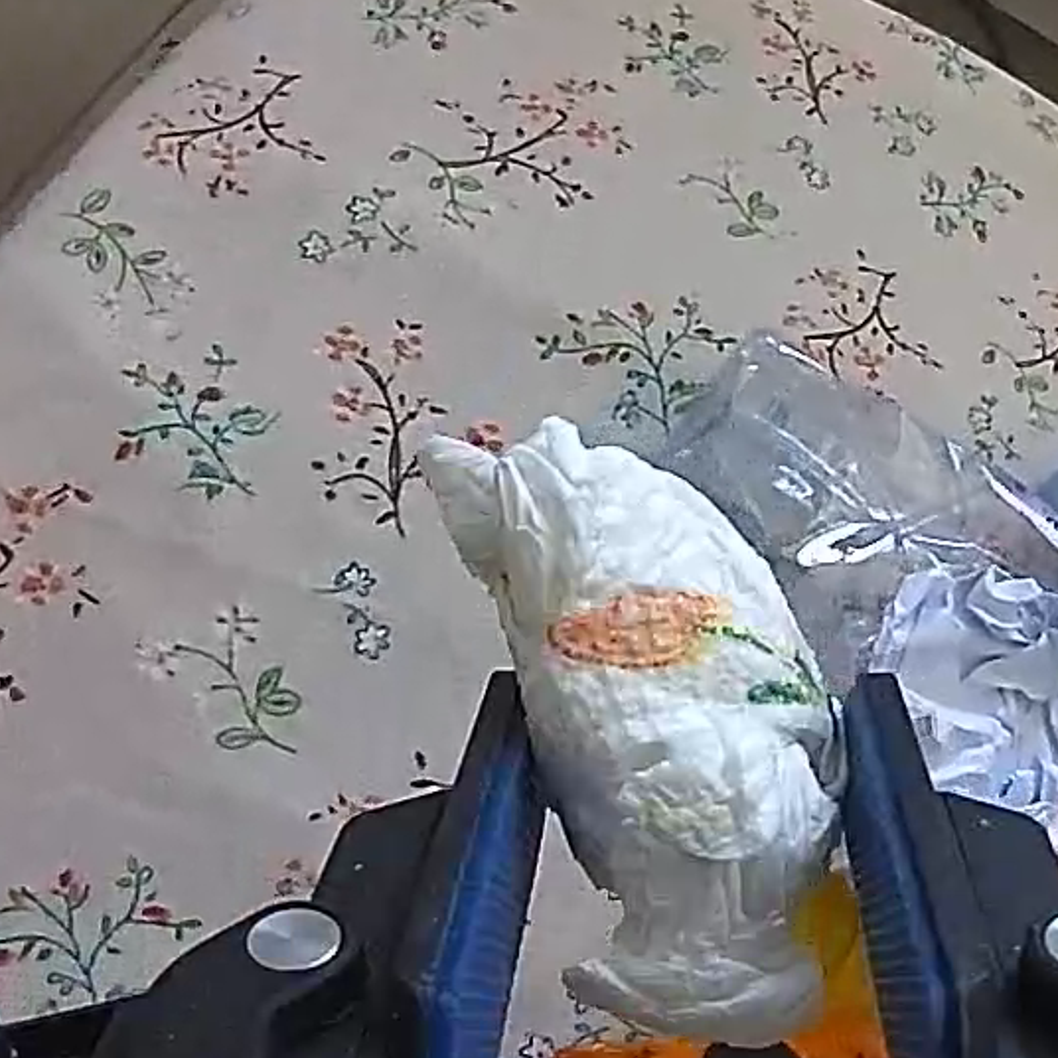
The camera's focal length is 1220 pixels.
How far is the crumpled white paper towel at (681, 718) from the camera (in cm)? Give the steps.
Physical size ≈ 2.8 cm
Edges: (537, 759), (820, 679)
Size in pixels = √((820 - 537)² + (759 - 679)²) = 294 px
Distance = focal length × physical size / size in pixels = 1220 × 2.8 / 294 = 11.6 cm
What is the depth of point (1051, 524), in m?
0.331
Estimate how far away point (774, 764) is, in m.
0.105
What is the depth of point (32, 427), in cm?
25.8
